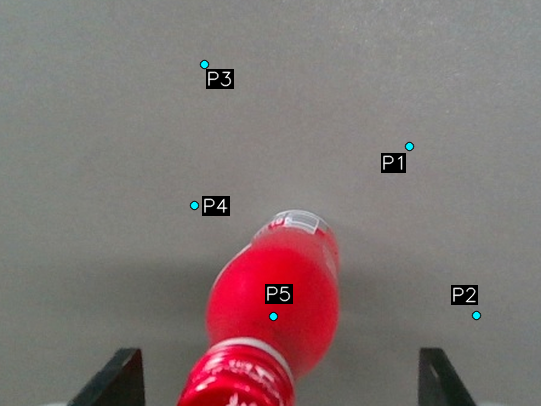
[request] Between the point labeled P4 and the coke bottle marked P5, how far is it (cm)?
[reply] 16.9
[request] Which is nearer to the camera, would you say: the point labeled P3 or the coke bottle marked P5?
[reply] coke bottle marked P5
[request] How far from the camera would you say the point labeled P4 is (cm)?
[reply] 29.4
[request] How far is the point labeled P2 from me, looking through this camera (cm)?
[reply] 28.2
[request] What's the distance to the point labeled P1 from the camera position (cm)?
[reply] 27.5
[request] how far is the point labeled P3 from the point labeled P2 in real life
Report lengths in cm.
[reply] 22.7
